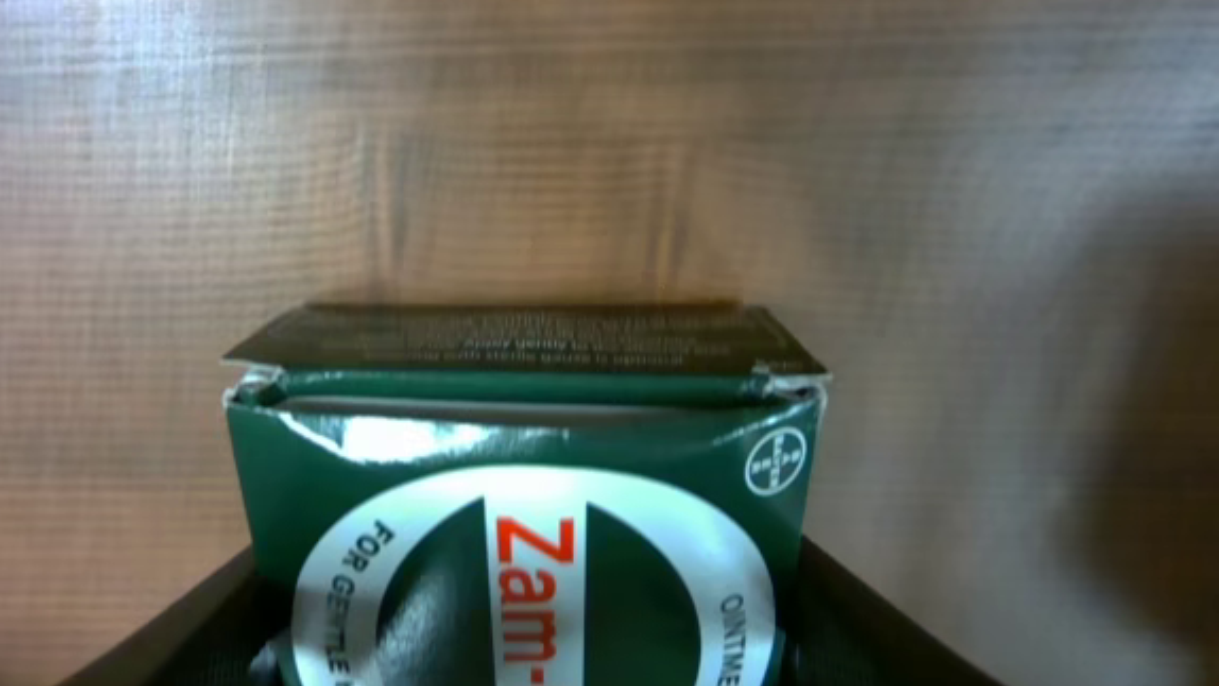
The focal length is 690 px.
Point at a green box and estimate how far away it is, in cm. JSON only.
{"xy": [523, 468], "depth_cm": 6.8}
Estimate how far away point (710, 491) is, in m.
0.069
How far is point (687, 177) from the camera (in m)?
0.088
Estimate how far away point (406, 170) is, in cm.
8.8
